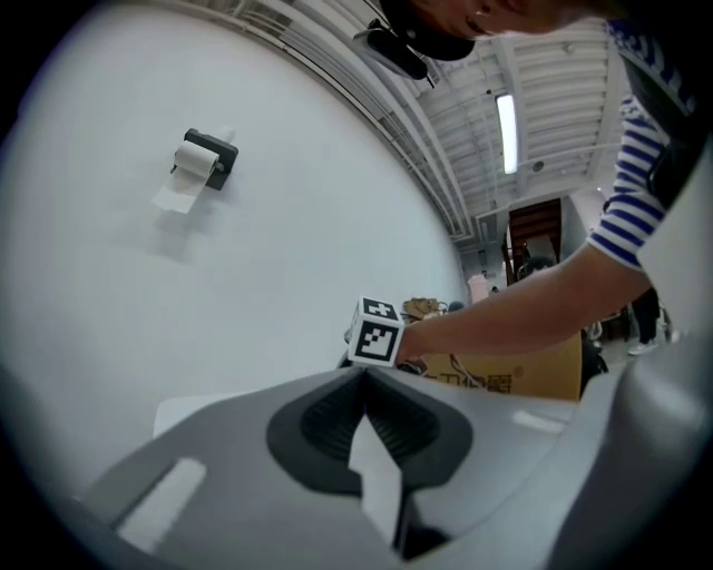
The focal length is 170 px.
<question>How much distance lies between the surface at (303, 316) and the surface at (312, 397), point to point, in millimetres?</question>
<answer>Around 501 mm.</answer>
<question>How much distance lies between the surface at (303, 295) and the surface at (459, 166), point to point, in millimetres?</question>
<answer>Around 3004 mm.</answer>
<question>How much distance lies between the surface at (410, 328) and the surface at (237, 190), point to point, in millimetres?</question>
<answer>Around 613 mm.</answer>
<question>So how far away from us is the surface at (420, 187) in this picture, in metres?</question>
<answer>Around 2.226 m.</answer>
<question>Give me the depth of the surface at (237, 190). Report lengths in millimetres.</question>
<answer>Around 423 mm.</answer>
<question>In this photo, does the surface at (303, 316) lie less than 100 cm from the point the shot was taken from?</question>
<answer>Yes.</answer>
